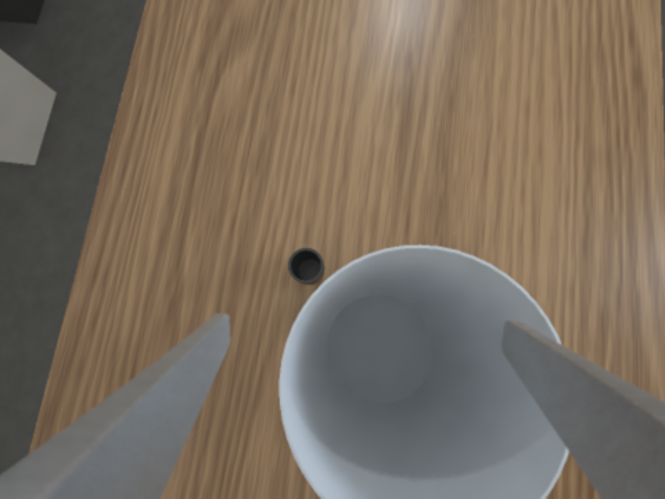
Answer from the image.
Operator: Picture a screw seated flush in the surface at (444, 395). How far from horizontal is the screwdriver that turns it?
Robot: Around 4 degrees
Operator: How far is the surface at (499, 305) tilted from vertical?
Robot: Around 0 degrees
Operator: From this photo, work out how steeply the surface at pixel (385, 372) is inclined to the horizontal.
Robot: Around 0 degrees
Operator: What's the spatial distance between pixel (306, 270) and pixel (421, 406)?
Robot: Around 16 centimeters
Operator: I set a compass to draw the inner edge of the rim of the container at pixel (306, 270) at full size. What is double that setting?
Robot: Around 3 centimeters
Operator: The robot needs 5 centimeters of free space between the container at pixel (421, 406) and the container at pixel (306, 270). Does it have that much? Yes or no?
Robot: No
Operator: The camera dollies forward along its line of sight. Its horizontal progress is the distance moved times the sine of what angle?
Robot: Around 11 degrees
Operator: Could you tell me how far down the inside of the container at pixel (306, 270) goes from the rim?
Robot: Around 4 centimeters
